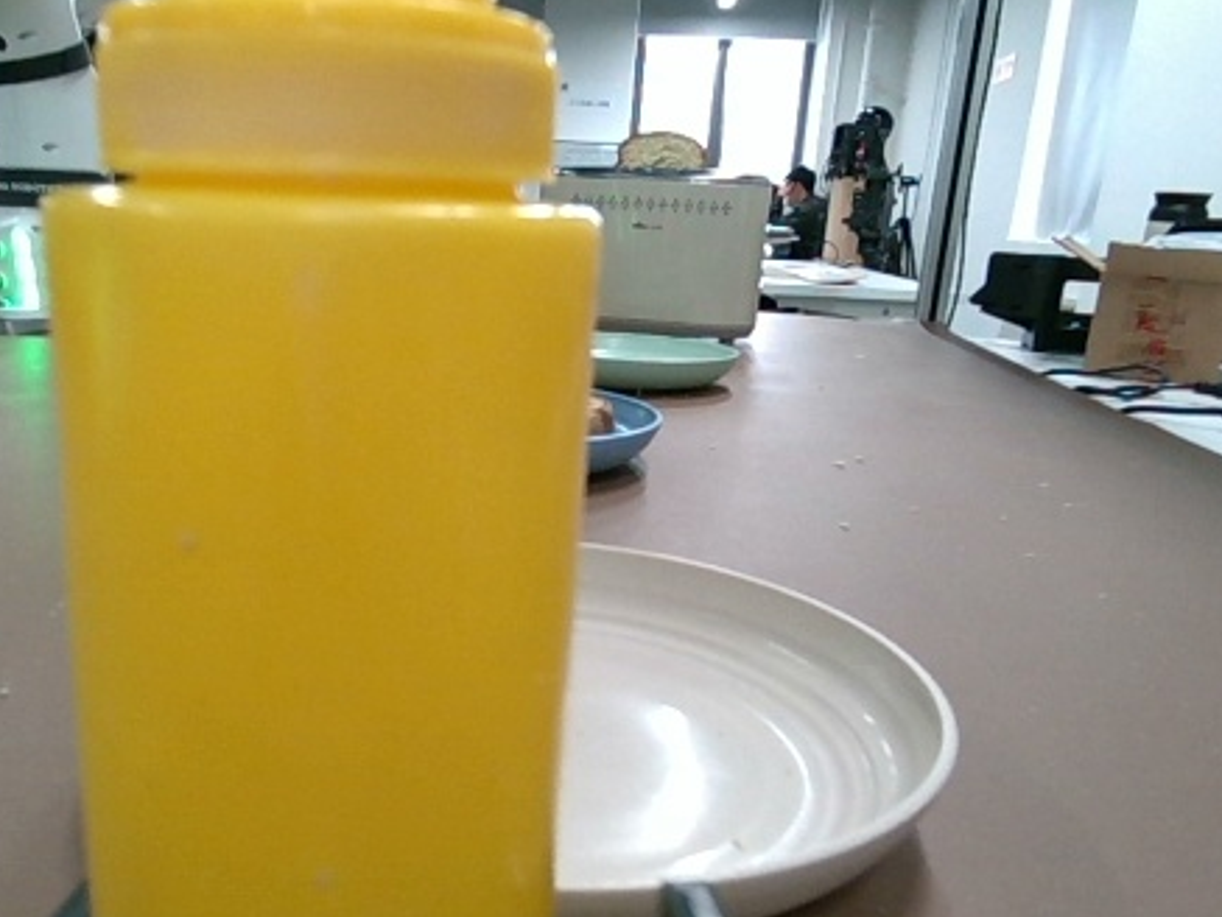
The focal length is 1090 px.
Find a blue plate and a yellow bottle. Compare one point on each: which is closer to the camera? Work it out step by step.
Blue plate: pixel (613, 448), depth ≈ 55.6 cm
Yellow bottle: pixel (325, 331), depth ≈ 7.3 cm
Depths: 7.3 < 55.6
Closer: yellow bottle
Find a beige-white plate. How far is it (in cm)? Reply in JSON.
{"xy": [762, 742], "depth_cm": 27.5}
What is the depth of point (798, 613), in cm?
31.9
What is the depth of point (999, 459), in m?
0.681
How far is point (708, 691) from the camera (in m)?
0.304
